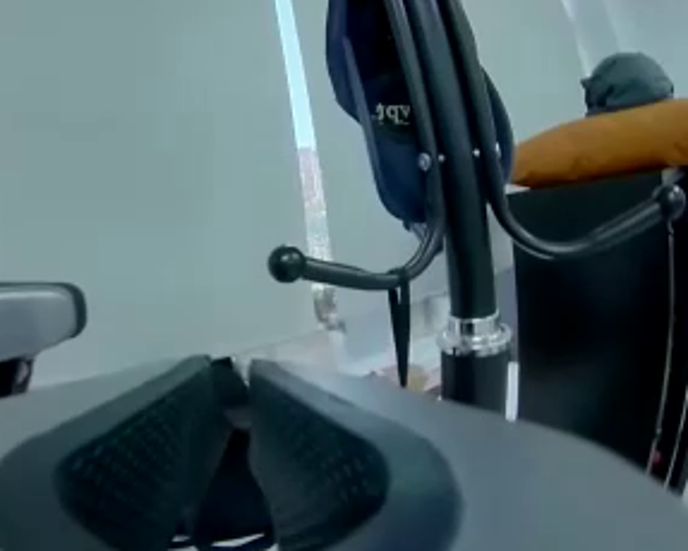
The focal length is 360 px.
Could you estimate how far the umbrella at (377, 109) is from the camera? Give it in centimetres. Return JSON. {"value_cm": 24.8}
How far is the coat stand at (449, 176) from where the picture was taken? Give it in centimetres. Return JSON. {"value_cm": 23.7}
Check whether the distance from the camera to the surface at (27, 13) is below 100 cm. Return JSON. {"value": true}
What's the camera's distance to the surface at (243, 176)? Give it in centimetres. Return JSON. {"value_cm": 77.8}
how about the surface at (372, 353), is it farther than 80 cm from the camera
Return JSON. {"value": true}
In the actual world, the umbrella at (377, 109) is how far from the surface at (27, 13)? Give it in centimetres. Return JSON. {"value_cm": 85.2}
